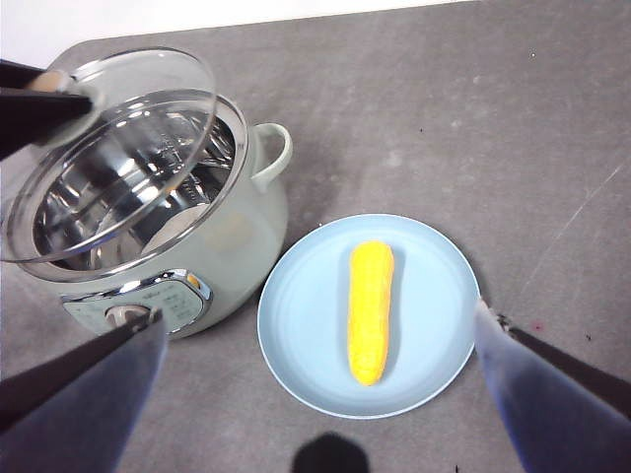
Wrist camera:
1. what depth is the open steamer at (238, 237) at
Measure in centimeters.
39.1 centimeters
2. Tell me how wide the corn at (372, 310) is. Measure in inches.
1.4 inches
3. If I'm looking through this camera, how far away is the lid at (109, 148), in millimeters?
479 millimeters
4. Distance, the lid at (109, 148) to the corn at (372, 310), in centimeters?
32.9 centimeters
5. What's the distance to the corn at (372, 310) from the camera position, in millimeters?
378 millimeters
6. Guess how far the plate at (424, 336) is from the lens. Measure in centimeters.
38.7 centimeters
